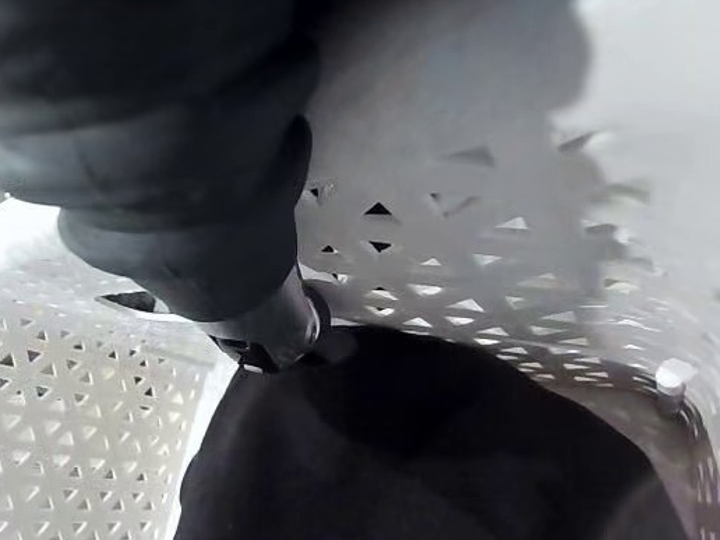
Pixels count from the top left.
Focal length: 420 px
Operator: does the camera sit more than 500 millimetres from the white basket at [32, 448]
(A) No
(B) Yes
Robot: A
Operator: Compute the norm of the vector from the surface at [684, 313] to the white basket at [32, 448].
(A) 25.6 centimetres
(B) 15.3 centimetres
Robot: A
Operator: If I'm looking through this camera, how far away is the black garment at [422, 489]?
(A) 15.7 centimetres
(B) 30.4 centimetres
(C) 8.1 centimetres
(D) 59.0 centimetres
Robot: A
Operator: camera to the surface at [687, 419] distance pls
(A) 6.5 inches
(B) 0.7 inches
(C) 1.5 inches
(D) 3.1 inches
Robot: A
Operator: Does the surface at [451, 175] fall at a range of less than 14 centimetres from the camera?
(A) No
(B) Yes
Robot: B
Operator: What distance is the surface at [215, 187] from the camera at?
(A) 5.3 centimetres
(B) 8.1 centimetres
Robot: A
